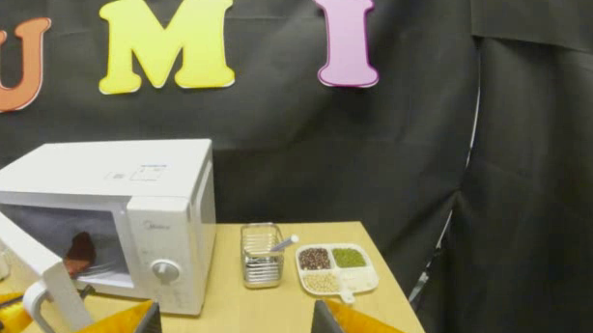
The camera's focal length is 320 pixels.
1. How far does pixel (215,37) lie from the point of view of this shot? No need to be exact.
Pixel (215,37) sits 71cm from the camera.
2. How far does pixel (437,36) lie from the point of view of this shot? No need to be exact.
Pixel (437,36) sits 77cm from the camera.
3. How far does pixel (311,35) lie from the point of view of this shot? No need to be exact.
Pixel (311,35) sits 74cm from the camera.
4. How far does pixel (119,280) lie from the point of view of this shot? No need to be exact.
Pixel (119,280) sits 45cm from the camera.
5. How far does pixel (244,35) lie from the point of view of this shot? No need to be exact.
Pixel (244,35) sits 72cm from the camera.
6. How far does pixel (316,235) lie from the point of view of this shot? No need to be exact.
Pixel (316,235) sits 75cm from the camera.
